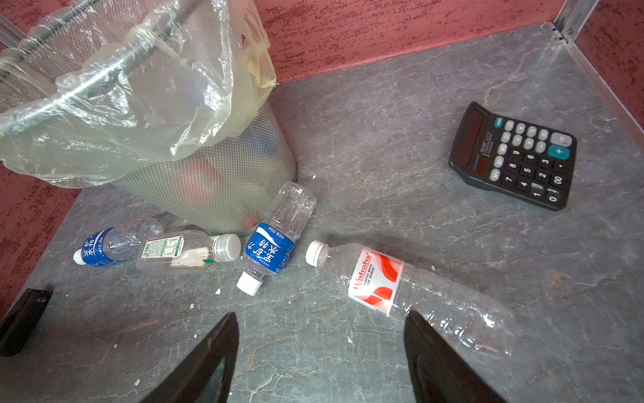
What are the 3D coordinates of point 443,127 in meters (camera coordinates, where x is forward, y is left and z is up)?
(0.392, -0.217, 0.111)

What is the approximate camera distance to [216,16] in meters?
0.172

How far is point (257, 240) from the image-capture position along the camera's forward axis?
0.315m

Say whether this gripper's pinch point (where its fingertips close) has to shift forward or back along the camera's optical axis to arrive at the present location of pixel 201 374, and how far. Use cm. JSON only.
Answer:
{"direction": "back", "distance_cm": 2.6}

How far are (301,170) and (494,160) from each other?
11.95 inches

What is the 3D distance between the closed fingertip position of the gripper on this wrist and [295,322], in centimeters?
25.0

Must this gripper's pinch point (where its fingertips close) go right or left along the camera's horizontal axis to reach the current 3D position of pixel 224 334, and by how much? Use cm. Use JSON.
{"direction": "left", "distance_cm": 3.3}

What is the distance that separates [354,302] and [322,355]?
0.073m

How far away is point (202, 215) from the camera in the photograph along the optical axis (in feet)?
1.056

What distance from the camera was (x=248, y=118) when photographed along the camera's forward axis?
227 millimetres

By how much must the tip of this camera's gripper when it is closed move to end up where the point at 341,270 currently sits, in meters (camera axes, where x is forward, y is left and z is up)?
(0.178, -0.030, -0.034)

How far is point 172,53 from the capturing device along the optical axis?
0.163 m

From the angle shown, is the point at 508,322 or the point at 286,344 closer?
the point at 508,322

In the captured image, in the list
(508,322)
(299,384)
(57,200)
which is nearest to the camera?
(508,322)

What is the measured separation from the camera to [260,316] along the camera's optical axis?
13.02 inches

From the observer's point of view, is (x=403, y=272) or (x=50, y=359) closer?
(x=403, y=272)

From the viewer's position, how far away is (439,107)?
41.2 cm

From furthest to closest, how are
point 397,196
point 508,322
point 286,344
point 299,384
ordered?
point 397,196
point 286,344
point 299,384
point 508,322

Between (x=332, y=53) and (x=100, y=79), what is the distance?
49.2 cm

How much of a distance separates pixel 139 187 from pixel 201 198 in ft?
0.208

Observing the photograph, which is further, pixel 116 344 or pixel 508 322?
pixel 116 344

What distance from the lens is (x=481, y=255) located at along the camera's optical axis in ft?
0.954

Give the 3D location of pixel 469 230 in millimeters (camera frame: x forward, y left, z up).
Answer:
(307, -205, -45)

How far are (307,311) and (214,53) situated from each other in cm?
29.8

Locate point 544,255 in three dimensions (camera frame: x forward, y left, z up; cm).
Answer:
(27.2, -27.3, -6.8)

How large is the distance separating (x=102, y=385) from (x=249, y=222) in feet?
1.046

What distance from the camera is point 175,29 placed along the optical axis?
16.0cm
